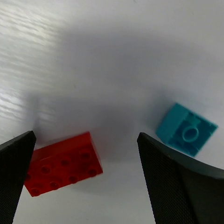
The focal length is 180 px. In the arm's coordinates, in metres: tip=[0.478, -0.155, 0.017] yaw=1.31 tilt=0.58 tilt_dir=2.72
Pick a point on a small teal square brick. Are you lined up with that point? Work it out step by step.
Small teal square brick: pixel (187, 129)
Where the gripper would land: (85, 134)
Offset right in the picture ≈ 0.075 m
Offset up in the picture ≈ 0.010 m
Picture right, in the arm's axes = (cos(yaw), sin(yaw)) = (cos(1.31), sin(1.31)) = (0.258, 0.966)
Picture up, in the arm's axes = (-sin(yaw), cos(yaw)) = (-0.966, 0.258)
Move = offset right × picture right + offset up × picture up = 0.075 × (0.258, 0.966) + 0.010 × (-0.966, 0.258) = (0.010, 0.075) m
Goal = tip + move = (0.478, -0.155) + (0.010, 0.075) = (0.488, -0.080) m
Length of the move = √(0.010² + 0.075²) = 0.076 m
Lined up (within 0.02 m)? 0.076 ≥ 0.02, so no
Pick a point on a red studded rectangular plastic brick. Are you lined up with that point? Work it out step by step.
Red studded rectangular plastic brick: pixel (63, 170)
Where the gripper would land: (85, 134)
Offset right in the picture ≈ -0.018 m
Offset up in the picture ≈ -0.022 m
Picture right, in the arm's axes = (cos(yaw), sin(yaw)) = (cos(1.31), sin(1.31)) = (0.258, 0.966)
Picture up, in the arm's axes = (-sin(yaw), cos(yaw)) = (-0.966, 0.258)
Move = offset right × picture right + offset up × picture up = -0.018 × (0.258, 0.966) + (-0.022) × (-0.966, 0.258) = (0.017, -0.023) m
Goal = tip + move = (0.478, -0.155) + (0.017, -0.023) = (0.495, -0.178) m
Length of the move = √(0.017² + (-0.023)²) = 0.029 m
Lined up (within 0.02 m)? 0.029 ≥ 0.02, so no
